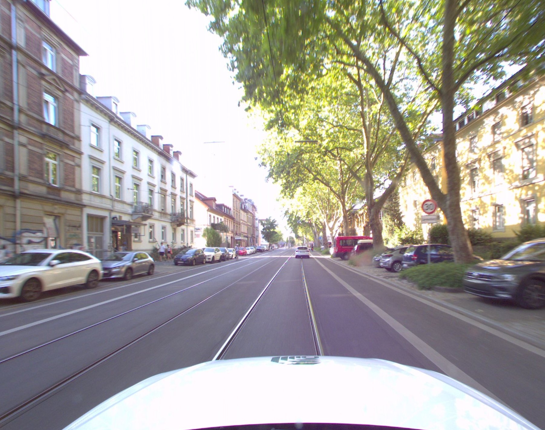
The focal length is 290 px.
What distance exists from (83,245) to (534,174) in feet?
107

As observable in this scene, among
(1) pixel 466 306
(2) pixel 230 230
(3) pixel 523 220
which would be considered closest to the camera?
(1) pixel 466 306

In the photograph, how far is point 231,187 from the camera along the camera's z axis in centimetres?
7447

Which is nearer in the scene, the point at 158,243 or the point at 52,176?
the point at 52,176

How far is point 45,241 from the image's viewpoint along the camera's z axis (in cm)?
1870

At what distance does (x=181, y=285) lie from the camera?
40.3 ft

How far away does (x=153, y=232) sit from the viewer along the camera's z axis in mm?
32335

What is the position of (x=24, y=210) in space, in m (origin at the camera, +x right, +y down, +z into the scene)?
(-13.48, -0.14, 17.11)

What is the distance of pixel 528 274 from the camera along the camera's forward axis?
21.1 feet

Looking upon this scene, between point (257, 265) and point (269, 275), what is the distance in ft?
25.9

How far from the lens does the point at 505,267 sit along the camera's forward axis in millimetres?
6760

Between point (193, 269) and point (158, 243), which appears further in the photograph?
point (158, 243)

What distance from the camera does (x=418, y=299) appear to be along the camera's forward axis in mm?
8197

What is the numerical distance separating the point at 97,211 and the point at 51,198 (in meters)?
4.61

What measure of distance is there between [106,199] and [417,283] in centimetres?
2354

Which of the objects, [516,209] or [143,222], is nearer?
[516,209]

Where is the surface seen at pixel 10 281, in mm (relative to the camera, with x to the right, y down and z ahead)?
(-7903, 2048, 9288)

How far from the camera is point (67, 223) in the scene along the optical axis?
2011 cm

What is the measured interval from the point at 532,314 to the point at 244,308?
21.4 feet

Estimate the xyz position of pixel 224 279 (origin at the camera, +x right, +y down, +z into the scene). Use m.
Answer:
(-2.20, 3.01, 13.60)

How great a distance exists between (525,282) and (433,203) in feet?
16.6

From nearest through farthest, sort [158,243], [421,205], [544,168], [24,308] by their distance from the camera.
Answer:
[24,308], [421,205], [544,168], [158,243]

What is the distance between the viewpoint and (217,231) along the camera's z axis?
2066 inches
